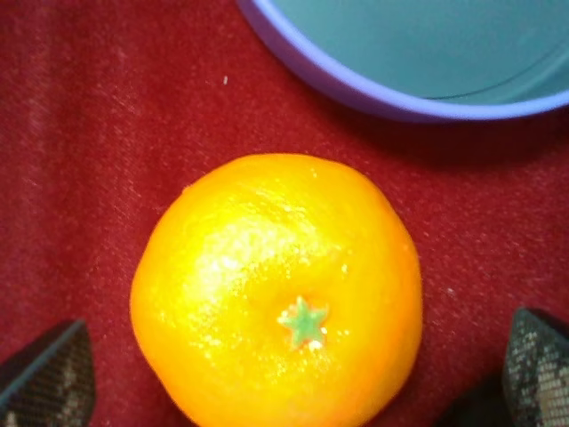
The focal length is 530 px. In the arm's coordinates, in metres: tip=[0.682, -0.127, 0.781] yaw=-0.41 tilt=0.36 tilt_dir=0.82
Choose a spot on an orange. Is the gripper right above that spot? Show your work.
Orange: at (277, 306)
Where the gripper would land: (303, 354)
Offset right in the picture ~ -0.006 m
Offset up in the picture ~ 0.011 m
Picture right, in the arm's axes = (cos(yaw), sin(yaw)) = (cos(-0.41), sin(-0.41)) = (0.917, -0.399)
Picture up, in the arm's axes = (-sin(yaw), cos(yaw)) = (0.399, 0.917)
Move = offset right * picture right + offset up * picture up = -0.006 * (0.917, -0.399) + 0.011 * (0.399, 0.917) = (-0.001, 0.012) m
New position = tip + move = (0.682, -0.127) + (-0.001, 0.012) = (0.681, -0.115) m
Length of the move = sqrt((-0.001)**2 + 0.012**2) = 0.012 m
Lined up (within 0.02 m)? 0.012 < 0.02, so yes
